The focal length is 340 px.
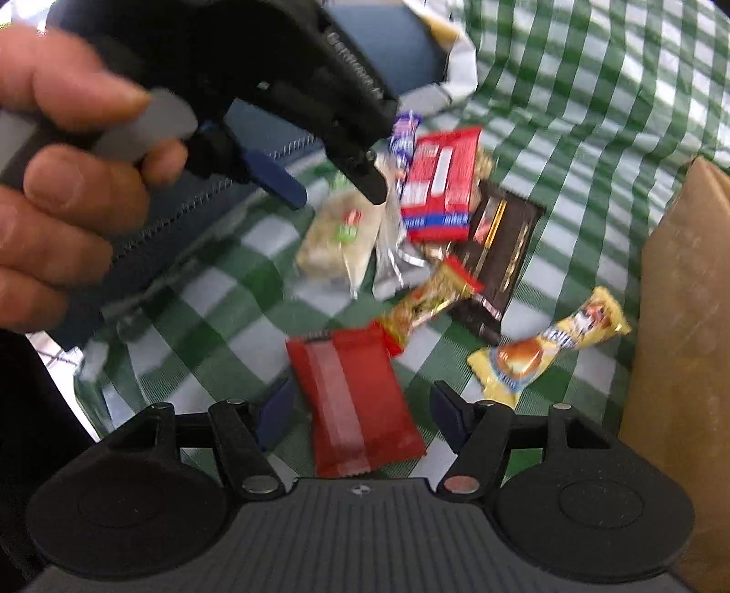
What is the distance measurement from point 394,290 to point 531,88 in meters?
0.442

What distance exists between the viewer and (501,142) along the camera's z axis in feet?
1.181

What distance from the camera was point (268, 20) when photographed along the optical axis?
6.9 cm

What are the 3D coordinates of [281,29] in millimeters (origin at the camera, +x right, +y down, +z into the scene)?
(-24, -81, 73)

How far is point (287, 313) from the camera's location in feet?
0.661

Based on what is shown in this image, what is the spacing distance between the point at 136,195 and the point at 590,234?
35.5cm

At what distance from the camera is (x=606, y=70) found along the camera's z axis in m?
0.293

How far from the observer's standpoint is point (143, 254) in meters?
0.212

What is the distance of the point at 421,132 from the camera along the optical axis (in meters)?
0.351

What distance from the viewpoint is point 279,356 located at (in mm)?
185

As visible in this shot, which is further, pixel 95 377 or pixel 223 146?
pixel 95 377

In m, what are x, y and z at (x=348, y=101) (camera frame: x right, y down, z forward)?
(-0.005, -0.071, 0.102)

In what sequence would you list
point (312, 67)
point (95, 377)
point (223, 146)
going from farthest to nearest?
point (95, 377), point (223, 146), point (312, 67)

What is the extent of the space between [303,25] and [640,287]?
33.3 cm

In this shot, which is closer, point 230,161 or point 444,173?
point 230,161

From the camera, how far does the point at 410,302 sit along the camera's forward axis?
0.666ft

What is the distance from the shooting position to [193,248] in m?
0.249

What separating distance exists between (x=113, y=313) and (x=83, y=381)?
0.056 meters

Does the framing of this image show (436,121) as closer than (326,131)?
No

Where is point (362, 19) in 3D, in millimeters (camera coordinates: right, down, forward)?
(1, -326, 285)

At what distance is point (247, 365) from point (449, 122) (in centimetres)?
36.8

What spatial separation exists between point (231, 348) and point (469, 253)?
0.529ft

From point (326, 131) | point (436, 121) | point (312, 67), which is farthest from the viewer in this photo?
point (436, 121)
